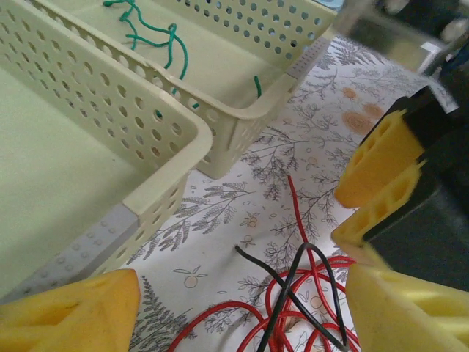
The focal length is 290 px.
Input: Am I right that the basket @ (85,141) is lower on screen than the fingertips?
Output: No.
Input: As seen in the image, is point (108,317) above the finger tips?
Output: No.
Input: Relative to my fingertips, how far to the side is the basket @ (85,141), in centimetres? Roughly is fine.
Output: It comes to 12 centimeters to the left.
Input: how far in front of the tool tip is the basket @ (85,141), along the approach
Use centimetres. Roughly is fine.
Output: Around 15 centimeters forward.
